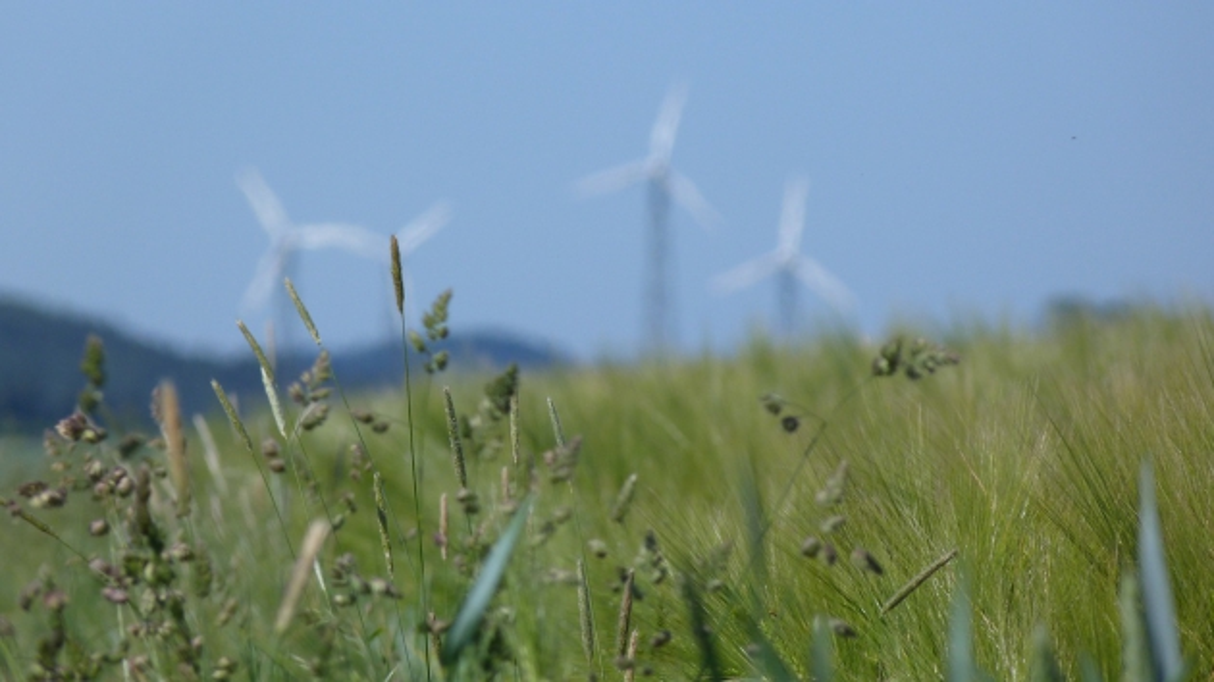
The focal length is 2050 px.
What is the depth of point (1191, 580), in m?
1.476
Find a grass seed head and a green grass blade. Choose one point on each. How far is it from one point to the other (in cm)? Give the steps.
Grass seed head: at (455, 440), depth ≈ 144.6 cm
Green grass blade: at (484, 586), depth ≈ 112.5 cm
Offset across the image ≈ 7.6 cm
Depth offset = 144.6 - 112.5 = 32.1 cm
Total distance = √(offset across the image² + depth offset²) = √(7.6² + 32.1²) = 33.0 cm
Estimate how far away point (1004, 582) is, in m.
1.524
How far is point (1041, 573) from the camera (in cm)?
151.3
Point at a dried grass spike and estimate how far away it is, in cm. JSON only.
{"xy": [174, 442], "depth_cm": 115.6}
